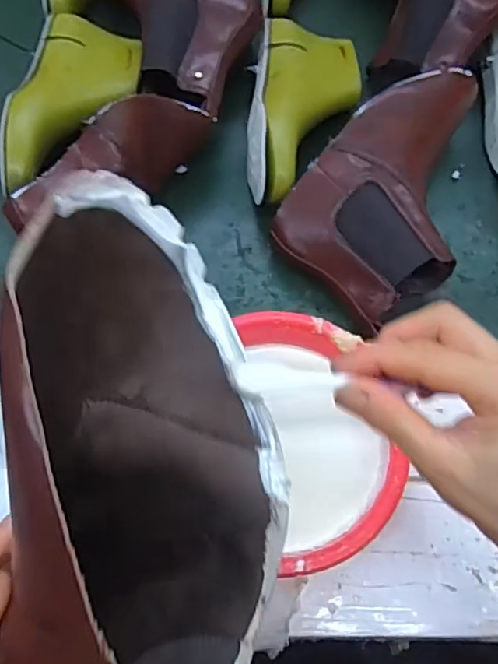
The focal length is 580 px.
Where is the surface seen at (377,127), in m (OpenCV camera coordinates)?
(0.124, -0.197, 0.570)

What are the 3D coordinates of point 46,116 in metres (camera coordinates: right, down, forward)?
(-0.203, -0.215, 0.600)

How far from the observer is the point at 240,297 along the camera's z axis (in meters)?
0.587

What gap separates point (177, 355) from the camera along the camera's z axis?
28.3cm

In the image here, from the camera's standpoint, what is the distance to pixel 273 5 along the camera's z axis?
2.339 ft

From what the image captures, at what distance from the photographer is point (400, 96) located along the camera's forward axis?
0.575m

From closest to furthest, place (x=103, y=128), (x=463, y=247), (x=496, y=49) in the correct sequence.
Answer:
(x=103, y=128), (x=463, y=247), (x=496, y=49)

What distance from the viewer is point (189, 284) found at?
0.291m

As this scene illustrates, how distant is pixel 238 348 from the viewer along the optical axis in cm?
29.1

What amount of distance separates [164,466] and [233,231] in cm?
39.1

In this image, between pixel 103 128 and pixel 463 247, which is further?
pixel 463 247

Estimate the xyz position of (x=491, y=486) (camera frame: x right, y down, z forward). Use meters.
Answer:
(0.118, 0.075, 0.272)

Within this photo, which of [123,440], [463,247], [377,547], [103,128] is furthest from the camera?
[463,247]

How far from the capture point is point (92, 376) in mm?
260

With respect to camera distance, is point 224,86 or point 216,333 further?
point 224,86

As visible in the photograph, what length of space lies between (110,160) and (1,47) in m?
0.286

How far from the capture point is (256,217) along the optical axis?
2.078 feet

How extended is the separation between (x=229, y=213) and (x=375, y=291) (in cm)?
19.5

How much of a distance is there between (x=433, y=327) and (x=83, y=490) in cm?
19.2

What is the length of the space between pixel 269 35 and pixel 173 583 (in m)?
0.603

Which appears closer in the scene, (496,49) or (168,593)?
(168,593)

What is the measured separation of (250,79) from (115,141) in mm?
223

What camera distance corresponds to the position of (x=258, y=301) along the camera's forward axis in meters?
0.586
